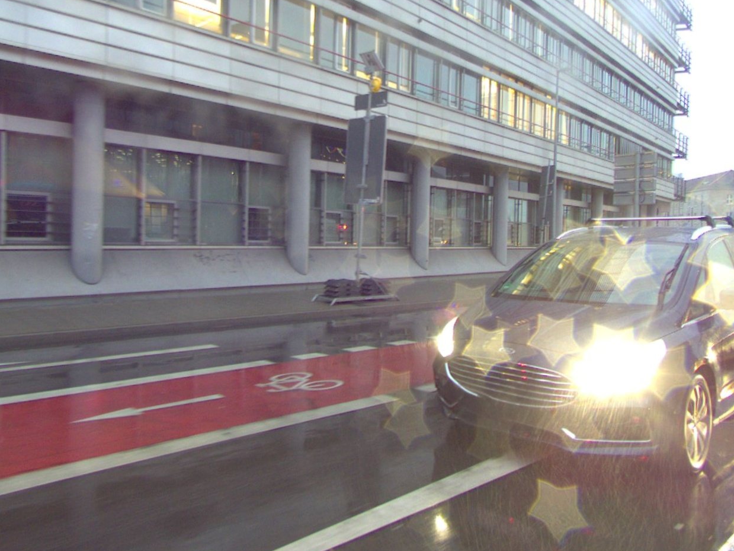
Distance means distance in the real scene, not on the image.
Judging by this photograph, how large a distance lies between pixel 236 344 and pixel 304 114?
5904 mm

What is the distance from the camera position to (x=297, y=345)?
15697 mm

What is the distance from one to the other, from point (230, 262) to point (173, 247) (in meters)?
1.48

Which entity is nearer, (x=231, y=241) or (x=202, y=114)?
(x=202, y=114)

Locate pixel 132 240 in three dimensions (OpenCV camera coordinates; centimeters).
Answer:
(-530, -75, 1276)

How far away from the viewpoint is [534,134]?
25427mm

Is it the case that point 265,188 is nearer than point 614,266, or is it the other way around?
point 614,266

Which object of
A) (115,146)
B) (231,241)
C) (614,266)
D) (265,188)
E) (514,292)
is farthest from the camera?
(265,188)

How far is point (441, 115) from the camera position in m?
19.7

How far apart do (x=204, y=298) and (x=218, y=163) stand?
3.81 metres

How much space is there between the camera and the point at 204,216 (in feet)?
46.9

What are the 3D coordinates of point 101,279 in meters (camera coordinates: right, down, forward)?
(-5.42, 0.10, 11.44)

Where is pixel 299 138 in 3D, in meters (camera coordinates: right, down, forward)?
(-1.82, -3.53, 15.50)

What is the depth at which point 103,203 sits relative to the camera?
40.1 feet

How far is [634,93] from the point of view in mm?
36236

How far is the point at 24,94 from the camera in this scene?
1077 centimetres

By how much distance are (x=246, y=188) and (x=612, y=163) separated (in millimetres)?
24800

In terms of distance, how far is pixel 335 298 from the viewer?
13.2 m

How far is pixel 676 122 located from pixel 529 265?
50.6m

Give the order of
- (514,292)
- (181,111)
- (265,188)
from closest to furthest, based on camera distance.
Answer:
(514,292) → (181,111) → (265,188)

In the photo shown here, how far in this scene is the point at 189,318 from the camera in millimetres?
10104

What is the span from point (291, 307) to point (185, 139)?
4.76m

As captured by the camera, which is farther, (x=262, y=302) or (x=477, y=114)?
(x=477, y=114)
